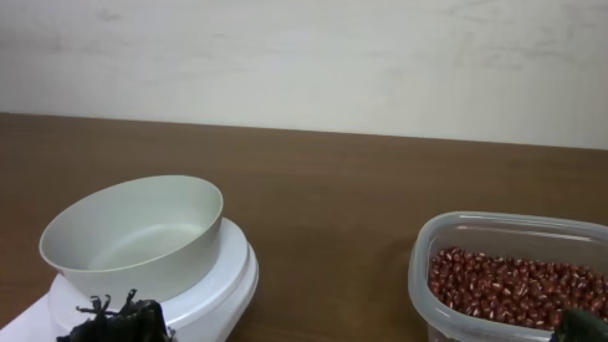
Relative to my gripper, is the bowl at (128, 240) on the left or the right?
left
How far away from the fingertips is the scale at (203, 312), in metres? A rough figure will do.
0.23 m
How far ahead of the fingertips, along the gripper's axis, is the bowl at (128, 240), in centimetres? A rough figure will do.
21 cm
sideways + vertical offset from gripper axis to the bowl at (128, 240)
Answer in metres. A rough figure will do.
left 0.20 m, down 0.11 m
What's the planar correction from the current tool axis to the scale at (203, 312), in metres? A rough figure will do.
left 0.11 m, down 0.13 m
